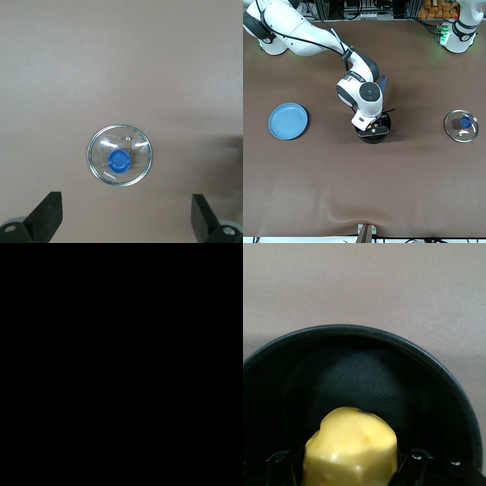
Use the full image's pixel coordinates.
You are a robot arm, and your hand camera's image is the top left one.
How far away from the viewer does the lid at (x=119, y=155) sit?
Options: 28cm | 14cm | 53cm | 103cm
53cm
From this photo, how wide is the lid at (x=119, y=155)?
Options: 17cm | 35cm
17cm
